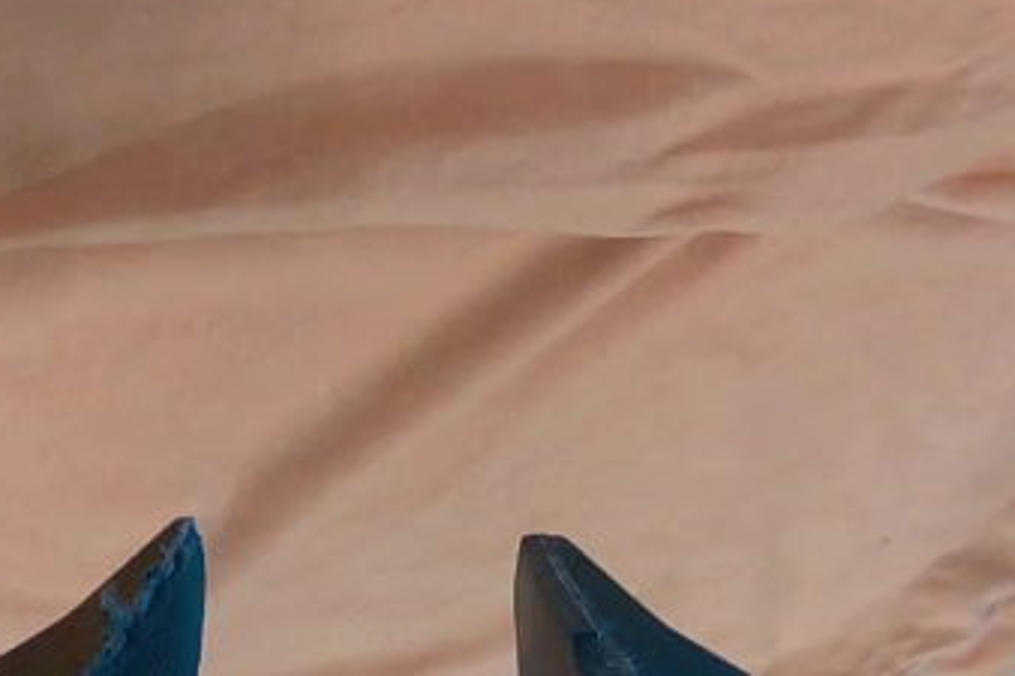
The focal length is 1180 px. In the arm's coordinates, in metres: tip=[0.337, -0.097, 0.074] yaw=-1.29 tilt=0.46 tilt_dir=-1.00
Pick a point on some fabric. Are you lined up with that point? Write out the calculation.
Fabric: at (734, 124)
Where the gripper would land: (204, 273)
Gap right in the image ≈ 0.103 m
Gap up in the image ≈ 0.003 m
Image right, in the arm's axes = (cos(yaw), sin(yaw)) = (cos(-1.29), sin(-1.29)) = (0.277, -0.961)
Image up, in the arm's axes = (-sin(yaw), cos(yaw)) = (0.961, 0.277)
Move = gap right · image right + gap up · image up = 0.103 · (0.277, -0.961) + 0.003 · (0.961, 0.277) = (0.031, -0.098) m
New position = tip + move = (0.337, -0.097) + (0.031, -0.098) = (0.368, -0.195) m
Length of the move = √(0.031² + (-0.098)²) = 0.103 m
Lined up (within 0.02 m)? 0.103 ≥ 0.02, so no
